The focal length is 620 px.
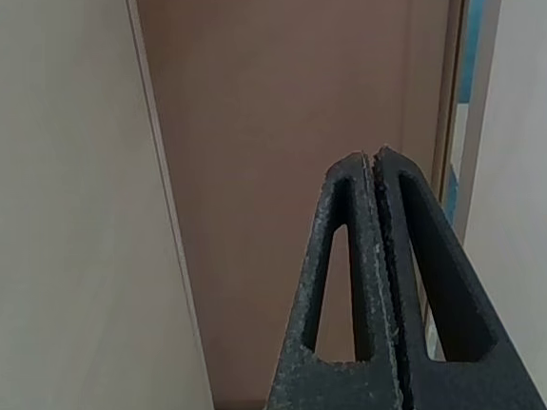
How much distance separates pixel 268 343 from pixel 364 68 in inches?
16.97

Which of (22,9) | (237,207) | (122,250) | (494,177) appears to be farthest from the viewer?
(237,207)

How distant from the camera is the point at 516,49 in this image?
1.654ft

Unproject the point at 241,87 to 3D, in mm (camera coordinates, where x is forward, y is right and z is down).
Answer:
(654, -32, -126)

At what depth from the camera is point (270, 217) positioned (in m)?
0.753

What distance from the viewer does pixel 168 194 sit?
1.979 ft

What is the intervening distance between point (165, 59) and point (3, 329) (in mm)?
408

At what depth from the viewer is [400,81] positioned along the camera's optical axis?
2.098 ft

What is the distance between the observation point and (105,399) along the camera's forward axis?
415 millimetres

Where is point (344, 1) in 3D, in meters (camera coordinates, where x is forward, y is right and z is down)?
(0.596, 0.071, -0.200)

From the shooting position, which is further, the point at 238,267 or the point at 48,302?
the point at 238,267

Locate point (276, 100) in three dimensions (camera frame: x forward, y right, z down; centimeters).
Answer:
(66.1, 0.5, -11.3)

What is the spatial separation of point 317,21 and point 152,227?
0.851 ft

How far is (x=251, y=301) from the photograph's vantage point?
838mm

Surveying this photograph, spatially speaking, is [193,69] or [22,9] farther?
[193,69]

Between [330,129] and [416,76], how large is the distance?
11.3 centimetres

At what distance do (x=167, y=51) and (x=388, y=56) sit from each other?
0.227 meters

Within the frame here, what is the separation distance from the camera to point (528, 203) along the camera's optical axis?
59.6cm

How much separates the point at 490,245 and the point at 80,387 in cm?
43.0

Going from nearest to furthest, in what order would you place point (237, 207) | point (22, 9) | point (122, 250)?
point (22, 9), point (122, 250), point (237, 207)

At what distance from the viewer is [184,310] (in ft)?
2.154

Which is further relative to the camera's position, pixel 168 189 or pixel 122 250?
pixel 168 189

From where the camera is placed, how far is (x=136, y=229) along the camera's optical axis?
1.629 feet
